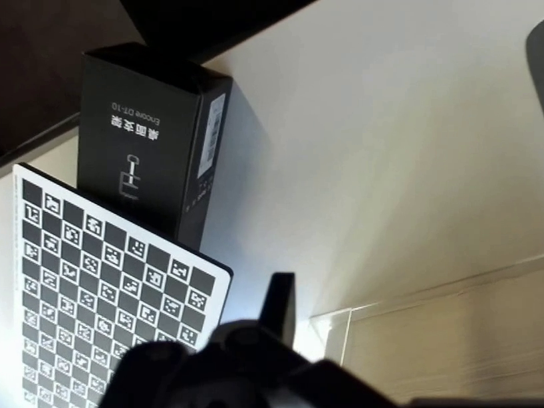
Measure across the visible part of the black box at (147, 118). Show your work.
Real size ≈ 12.6 cm
Edge pixels: (128, 217), (161, 54)
Size in pixels = √((161 − 128)² + (217 − 54)²) = 166 px
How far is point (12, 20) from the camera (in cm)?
126.4
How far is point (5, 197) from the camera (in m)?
0.48
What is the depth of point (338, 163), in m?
0.41
